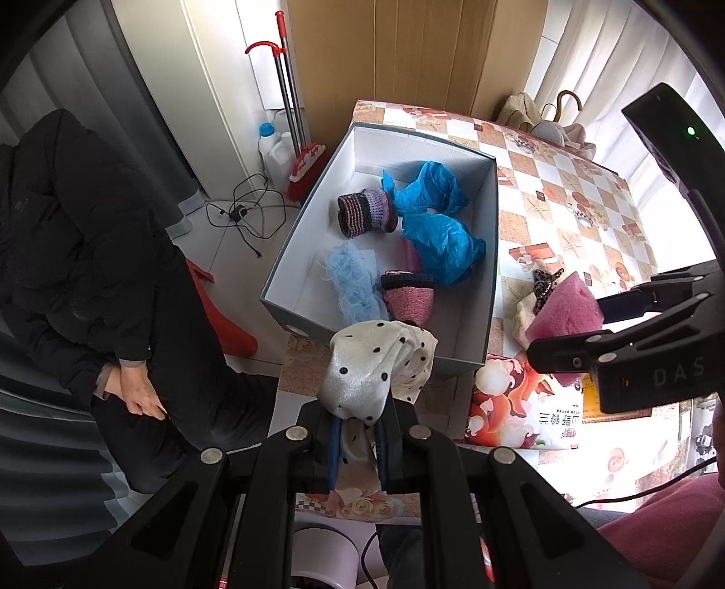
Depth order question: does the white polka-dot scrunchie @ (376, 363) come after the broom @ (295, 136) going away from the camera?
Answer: No
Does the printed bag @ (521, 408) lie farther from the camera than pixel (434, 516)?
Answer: Yes
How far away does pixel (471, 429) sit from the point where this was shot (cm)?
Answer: 22.3
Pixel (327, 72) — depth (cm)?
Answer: 66.3
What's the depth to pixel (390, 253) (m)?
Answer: 0.358
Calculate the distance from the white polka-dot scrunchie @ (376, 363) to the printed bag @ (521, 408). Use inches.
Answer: 8.7
